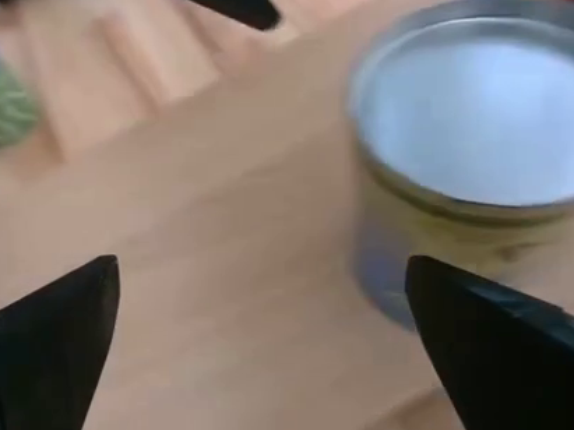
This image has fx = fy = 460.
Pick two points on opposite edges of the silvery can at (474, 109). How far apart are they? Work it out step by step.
Physical size ≈ 7.1 cm
Edge pixels: (423, 10), (546, 247)
Apparent size = √((546 - 423)² + (247 - 10)²) = 267 px
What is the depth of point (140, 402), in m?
0.187
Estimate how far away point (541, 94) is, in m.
0.109
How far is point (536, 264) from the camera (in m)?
0.178
